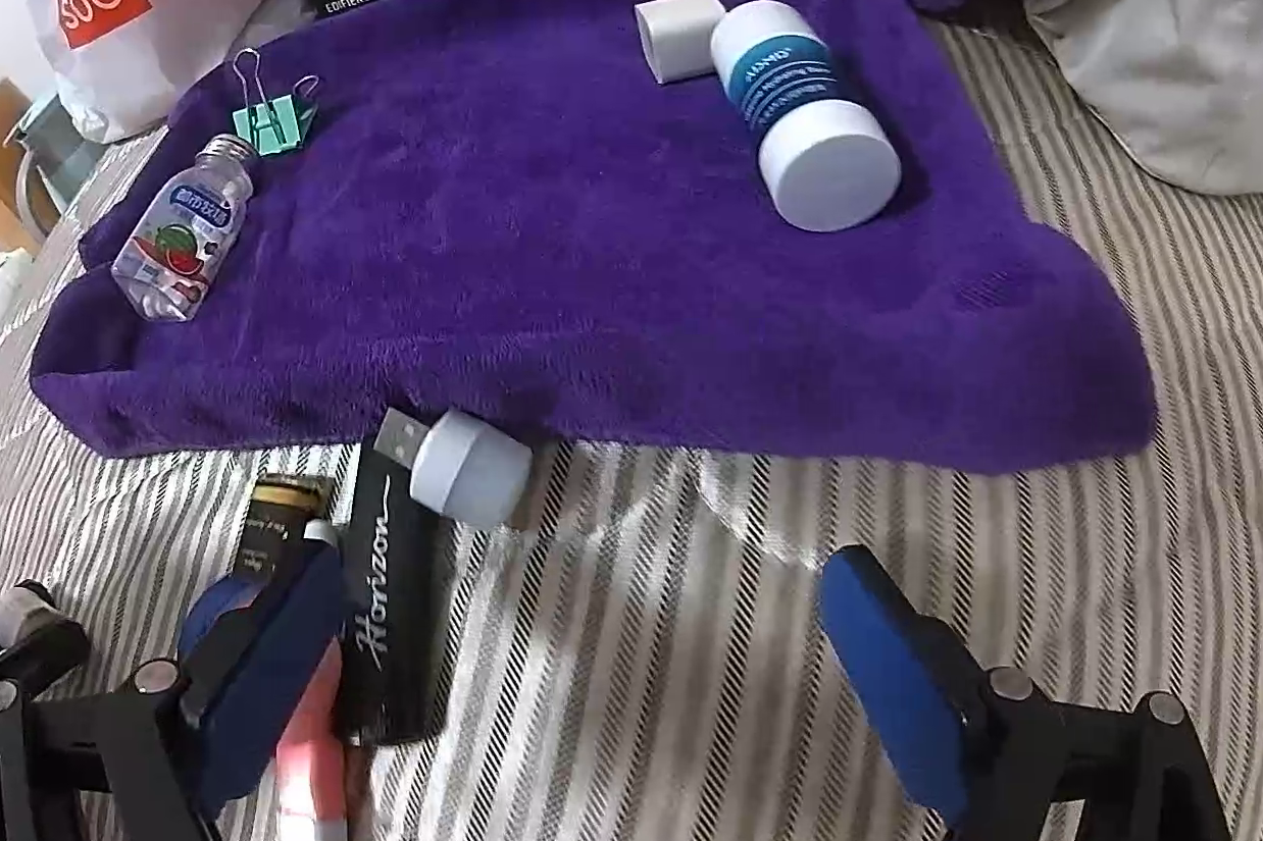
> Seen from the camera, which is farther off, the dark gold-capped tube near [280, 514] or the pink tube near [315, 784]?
the dark gold-capped tube
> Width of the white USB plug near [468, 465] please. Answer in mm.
around 22 mm
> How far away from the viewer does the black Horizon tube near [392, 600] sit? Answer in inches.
around 5.3 in
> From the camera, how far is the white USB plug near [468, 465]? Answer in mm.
around 131 mm
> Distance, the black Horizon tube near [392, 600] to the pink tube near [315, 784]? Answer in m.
around 0.050 m
